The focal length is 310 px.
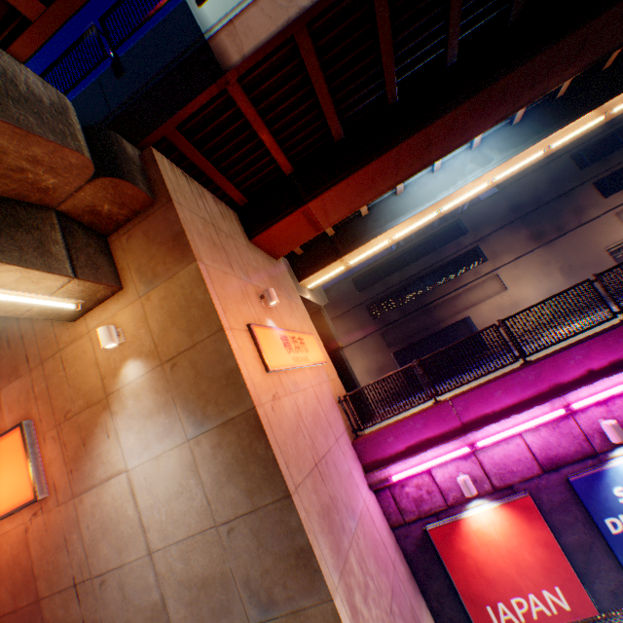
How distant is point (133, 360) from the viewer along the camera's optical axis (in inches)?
246

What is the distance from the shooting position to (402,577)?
289 inches

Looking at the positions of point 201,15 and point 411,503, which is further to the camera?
point 411,503

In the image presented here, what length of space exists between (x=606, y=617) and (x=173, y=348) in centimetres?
732

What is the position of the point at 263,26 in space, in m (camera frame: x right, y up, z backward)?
(-0.98, 5.82, -6.36)

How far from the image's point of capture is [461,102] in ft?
27.5

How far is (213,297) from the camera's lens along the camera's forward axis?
5.93 meters

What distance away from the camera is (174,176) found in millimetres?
7133

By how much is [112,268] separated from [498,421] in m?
9.60

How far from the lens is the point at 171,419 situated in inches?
229

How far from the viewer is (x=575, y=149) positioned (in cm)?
2622

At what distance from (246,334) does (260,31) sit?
6201 millimetres

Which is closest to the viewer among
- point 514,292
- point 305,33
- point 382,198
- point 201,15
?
point 305,33

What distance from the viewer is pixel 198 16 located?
6906mm

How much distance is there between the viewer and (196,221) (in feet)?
22.8

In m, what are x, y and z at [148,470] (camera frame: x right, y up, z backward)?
(-3.06, -2.98, -5.84)

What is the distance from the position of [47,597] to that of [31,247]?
6.86m

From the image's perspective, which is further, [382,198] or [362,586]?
[382,198]

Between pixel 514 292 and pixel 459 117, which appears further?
pixel 514 292

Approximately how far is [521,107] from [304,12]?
7629 mm

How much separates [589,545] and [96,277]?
12.1 meters

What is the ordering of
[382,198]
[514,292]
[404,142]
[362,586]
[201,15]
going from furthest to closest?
[514,292], [382,198], [404,142], [201,15], [362,586]

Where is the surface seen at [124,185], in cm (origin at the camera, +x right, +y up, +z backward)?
(-364, 245, -605)
